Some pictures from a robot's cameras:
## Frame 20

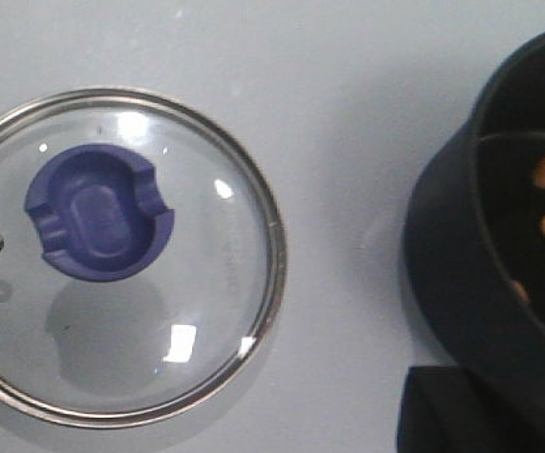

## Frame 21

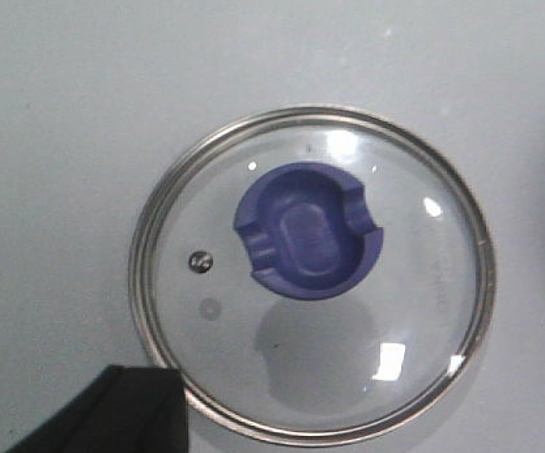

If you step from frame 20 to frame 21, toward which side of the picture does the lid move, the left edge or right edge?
right edge
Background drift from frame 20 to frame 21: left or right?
right
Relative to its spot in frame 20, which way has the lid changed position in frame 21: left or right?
right
